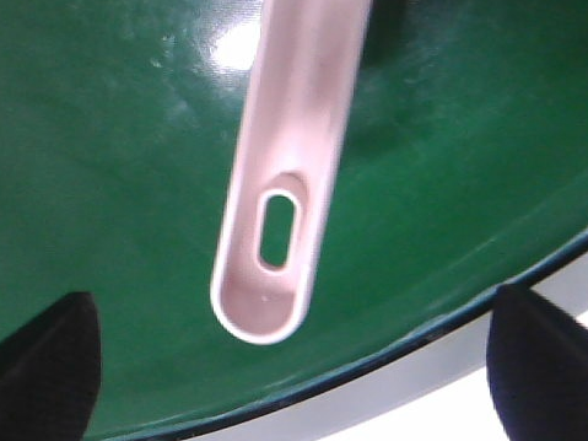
the point at <200, 120> range from camera - 27.1 centimetres
the point at <349, 1> range from camera - 16.7 centimetres
the point at <376, 57> range from camera - 23.5 centimetres
the point at <295, 434> range from camera - 32.2 centimetres
the point at <25, 280> range from camera - 35.7 centimetres
the point at <284, 151> range from camera - 18.7 centimetres
